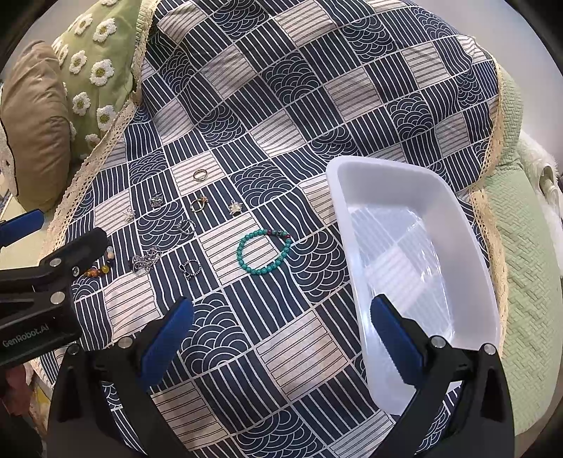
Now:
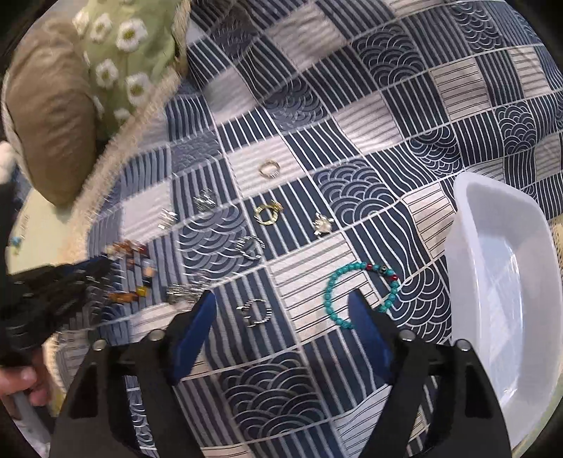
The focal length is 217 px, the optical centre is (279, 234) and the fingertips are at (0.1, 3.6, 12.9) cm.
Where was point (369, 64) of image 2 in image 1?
[275, 88]
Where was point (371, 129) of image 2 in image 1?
[279, 138]
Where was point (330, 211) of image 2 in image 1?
[242, 198]
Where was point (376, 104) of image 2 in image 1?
[282, 118]
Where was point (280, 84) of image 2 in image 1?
[210, 110]
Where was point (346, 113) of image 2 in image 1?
[259, 128]
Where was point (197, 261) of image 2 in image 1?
[151, 241]
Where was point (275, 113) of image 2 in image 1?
[207, 133]
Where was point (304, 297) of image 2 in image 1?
[223, 256]
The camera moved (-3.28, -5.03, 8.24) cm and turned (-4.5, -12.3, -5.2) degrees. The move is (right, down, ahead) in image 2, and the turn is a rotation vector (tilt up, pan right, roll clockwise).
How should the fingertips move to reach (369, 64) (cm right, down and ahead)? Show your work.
Same point in image 1: (275, 88)
Lens distortion: too large to triangulate
Depth ≈ 18.4 cm
Right of the camera ≈ 10.8 cm
Down from the camera ≈ -20.4 cm
From the fingertips = (right, down, depth) − fingertips = (10.8, -20.4, 18.4) − (0.1, 3.6, 12.9) = (10.7, -24.0, 5.5) cm
Is that point where the fingertips would close? no
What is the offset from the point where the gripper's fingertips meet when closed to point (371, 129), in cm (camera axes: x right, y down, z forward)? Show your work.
Same point in image 1: (279, 138)
Lens distortion: too large to triangulate
Depth ≈ 24.3 cm
Right of the camera ≈ 12.1 cm
Down from the camera ≈ -13.8 cm
From the fingertips = (right, down, depth) − fingertips = (12.1, -13.8, 24.3) − (0.1, 3.6, 12.9) = (12.0, -17.4, 11.4) cm
Is that point where the fingertips would close? no
